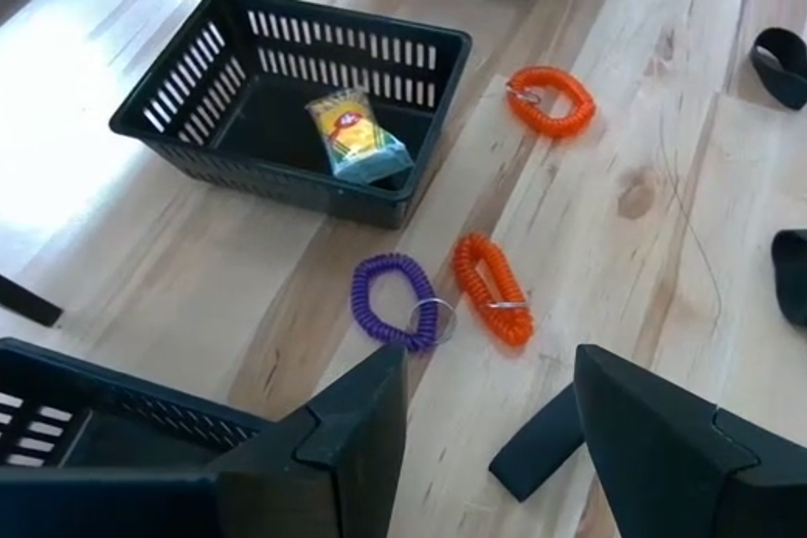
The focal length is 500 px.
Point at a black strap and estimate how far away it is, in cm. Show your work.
Position in the image: (536, 444)
Edge pixels: (526, 423), (564, 461)
Apparent size = √((564 - 526)² + (461 - 423)²) = 54 px
Real size ≈ 2.2 cm
Depth = focal length · real size / apparent size = 500 · 2.2 / 54 = 20.4 cm
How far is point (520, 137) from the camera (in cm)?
30.3
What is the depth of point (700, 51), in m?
0.332
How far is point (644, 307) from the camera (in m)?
0.254
